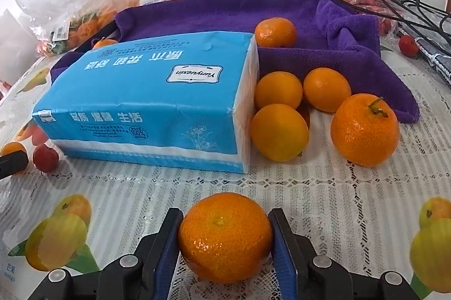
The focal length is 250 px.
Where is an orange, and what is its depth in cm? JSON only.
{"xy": [226, 231], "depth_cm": 9.3}
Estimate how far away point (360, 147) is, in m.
0.121
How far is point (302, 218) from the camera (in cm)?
12.4
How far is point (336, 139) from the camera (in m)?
0.135
